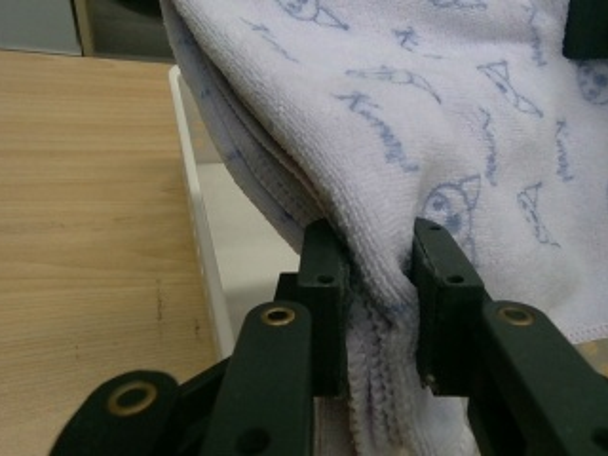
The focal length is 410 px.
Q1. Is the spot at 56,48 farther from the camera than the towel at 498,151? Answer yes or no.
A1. Yes.

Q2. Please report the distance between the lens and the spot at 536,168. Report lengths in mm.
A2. 152 mm.

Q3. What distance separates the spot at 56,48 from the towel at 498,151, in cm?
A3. 142.4 cm.

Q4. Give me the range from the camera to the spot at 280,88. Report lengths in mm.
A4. 95 mm.

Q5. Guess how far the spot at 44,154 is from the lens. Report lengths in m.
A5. 0.316 m.

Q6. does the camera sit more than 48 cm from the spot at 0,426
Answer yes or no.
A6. No.

